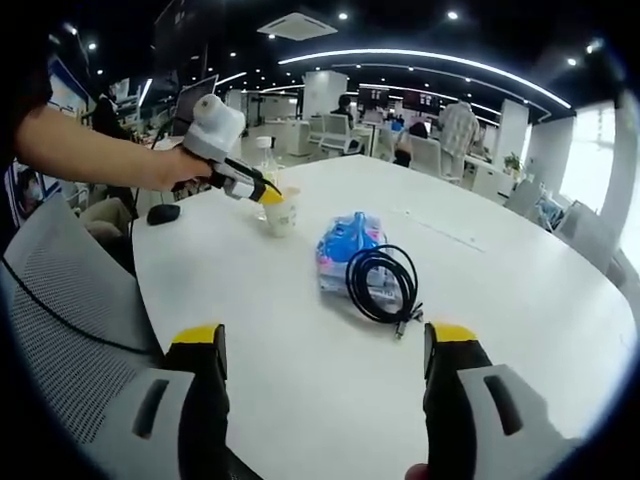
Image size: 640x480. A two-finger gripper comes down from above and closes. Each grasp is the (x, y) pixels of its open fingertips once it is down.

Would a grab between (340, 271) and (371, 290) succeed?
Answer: Yes

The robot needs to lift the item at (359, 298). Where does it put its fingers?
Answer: [[393, 282], [403, 260]]

